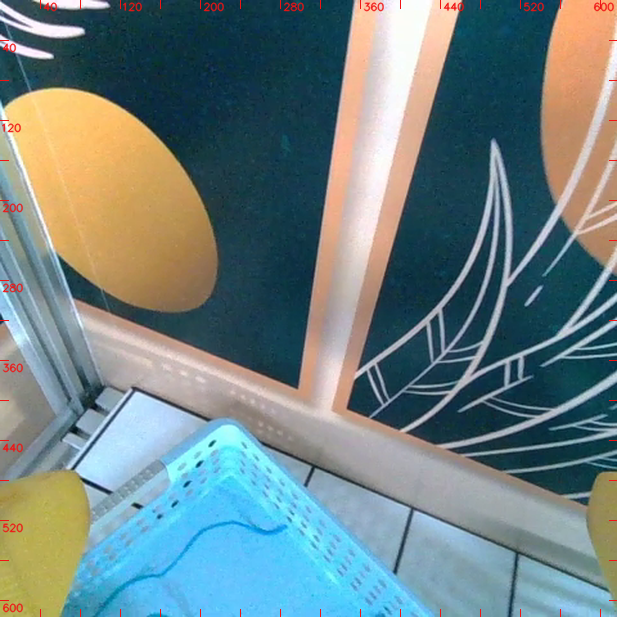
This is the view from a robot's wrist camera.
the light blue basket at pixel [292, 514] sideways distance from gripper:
left 1.3 inches
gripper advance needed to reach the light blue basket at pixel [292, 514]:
9.1 inches
